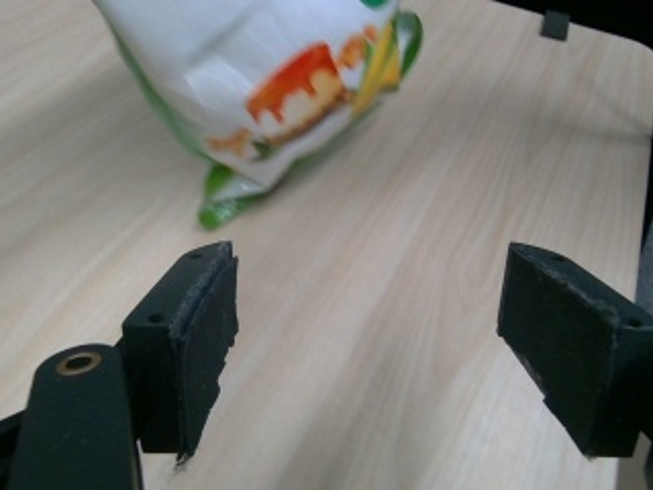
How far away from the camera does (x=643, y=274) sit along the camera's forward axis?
93.9cm

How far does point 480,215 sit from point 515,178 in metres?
0.039

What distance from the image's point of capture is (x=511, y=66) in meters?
0.321

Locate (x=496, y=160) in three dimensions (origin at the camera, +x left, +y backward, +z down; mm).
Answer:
(-100, -258, -50)

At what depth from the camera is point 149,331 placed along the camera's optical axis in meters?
0.068

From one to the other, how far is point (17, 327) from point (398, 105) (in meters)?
0.237

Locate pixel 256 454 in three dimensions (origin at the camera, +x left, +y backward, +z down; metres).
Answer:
(0.025, -0.158, 0.075)

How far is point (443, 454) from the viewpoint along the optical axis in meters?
0.161

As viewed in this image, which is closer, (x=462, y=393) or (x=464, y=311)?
(x=462, y=393)

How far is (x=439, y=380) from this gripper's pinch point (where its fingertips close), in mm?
86

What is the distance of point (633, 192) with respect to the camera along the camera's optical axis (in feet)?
0.814

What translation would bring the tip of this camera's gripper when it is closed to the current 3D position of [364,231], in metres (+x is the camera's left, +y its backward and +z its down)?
(-0.008, -0.108, -0.014)

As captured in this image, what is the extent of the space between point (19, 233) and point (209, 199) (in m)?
0.090

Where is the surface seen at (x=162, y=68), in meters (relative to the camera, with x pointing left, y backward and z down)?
(0.061, -0.164, -0.065)

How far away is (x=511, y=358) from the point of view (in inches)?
7.26

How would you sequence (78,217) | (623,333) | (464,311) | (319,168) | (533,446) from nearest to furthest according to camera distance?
(623,333)
(533,446)
(464,311)
(78,217)
(319,168)

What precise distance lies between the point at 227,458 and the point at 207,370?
92 millimetres

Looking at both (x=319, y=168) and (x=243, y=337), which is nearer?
(x=243, y=337)

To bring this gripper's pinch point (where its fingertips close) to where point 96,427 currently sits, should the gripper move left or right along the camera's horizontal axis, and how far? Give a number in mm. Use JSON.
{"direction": "left", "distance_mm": 39}

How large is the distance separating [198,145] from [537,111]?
0.221 metres

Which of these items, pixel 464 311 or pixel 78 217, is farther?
pixel 78 217

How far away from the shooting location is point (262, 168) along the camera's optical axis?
0.207 metres

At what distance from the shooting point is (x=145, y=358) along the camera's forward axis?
69mm

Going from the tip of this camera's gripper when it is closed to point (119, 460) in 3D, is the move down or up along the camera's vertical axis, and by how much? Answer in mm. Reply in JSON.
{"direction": "down", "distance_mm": 16}

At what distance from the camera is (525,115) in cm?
28.7

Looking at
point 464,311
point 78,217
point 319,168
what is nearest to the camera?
point 464,311

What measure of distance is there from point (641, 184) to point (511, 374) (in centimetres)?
15.6
